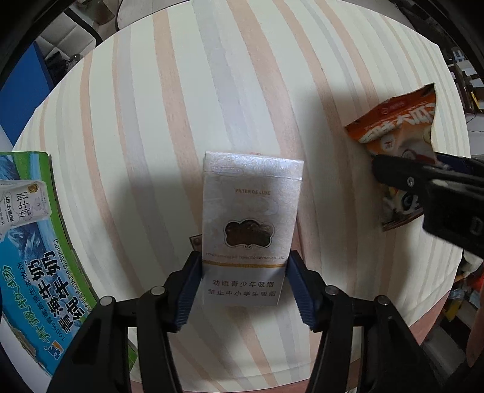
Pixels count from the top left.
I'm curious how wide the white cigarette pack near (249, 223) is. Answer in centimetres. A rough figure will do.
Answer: 5cm
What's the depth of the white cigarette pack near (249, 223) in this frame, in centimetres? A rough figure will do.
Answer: 10cm
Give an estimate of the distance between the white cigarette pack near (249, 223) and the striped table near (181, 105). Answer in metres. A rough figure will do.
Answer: 0.08m
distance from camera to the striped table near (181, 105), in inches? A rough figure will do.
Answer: 4in
